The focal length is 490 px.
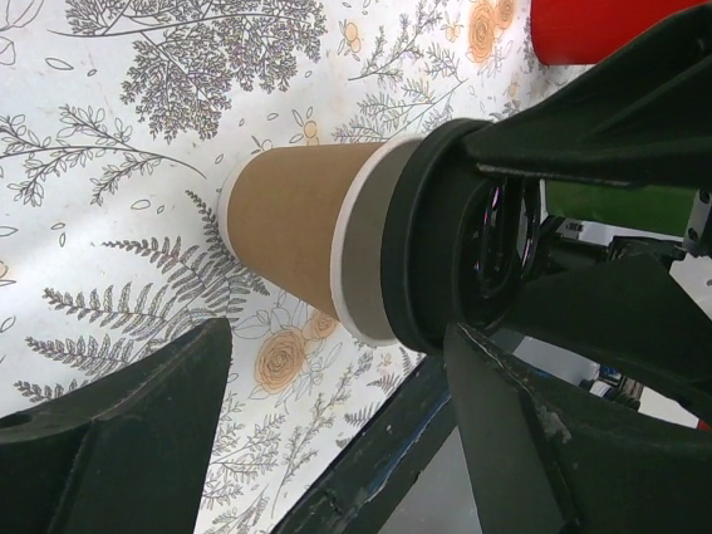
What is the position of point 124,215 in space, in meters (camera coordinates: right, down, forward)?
(-0.096, -0.021, 0.202)

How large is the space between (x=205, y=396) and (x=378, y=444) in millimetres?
318

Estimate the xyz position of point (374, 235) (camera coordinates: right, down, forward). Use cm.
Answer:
(0.6, -1.1, 17.0)

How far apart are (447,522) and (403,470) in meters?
0.18

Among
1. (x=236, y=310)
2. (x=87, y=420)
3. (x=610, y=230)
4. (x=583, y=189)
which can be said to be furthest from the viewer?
(x=610, y=230)

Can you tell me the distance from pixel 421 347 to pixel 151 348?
0.428 ft

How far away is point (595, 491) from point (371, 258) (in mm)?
115

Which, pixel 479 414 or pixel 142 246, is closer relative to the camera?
pixel 479 414

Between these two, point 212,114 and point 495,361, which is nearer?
point 495,361

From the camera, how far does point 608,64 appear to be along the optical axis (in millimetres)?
154

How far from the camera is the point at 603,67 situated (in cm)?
15.5

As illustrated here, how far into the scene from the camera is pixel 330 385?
339 millimetres

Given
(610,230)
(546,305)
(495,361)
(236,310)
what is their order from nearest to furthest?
(495,361), (546,305), (236,310), (610,230)

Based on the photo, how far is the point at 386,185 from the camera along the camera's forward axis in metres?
0.17

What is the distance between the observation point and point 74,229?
0.19m

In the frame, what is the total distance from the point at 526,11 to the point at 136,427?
46.7cm

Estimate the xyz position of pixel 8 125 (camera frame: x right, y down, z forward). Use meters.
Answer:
(-0.119, -0.049, 0.164)

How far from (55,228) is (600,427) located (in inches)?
7.50

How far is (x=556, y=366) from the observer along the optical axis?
0.79m

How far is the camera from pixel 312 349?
1.035 feet

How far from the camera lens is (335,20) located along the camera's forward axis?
267 millimetres

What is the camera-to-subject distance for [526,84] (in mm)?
465

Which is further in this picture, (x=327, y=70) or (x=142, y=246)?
(x=327, y=70)
